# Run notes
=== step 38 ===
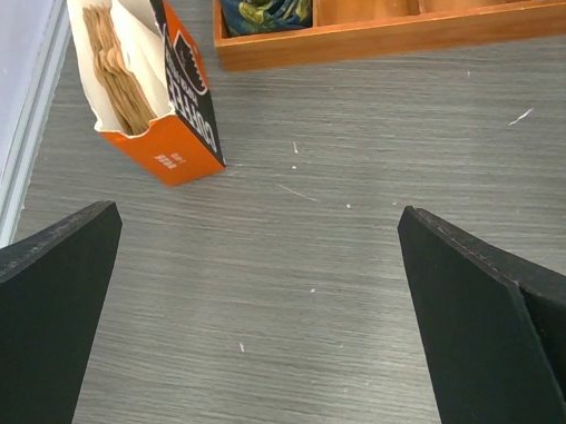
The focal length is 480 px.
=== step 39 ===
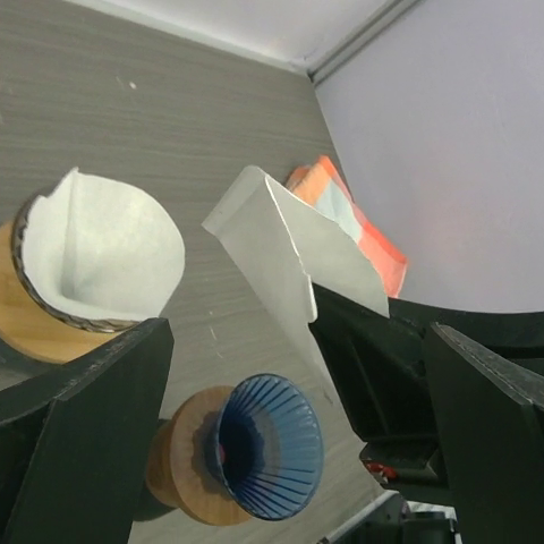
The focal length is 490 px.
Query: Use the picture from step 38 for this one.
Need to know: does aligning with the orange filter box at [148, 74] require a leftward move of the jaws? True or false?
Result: True
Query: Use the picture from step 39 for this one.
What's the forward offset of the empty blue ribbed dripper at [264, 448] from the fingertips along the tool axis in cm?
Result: Roughly 5.7 cm ahead of the tips.
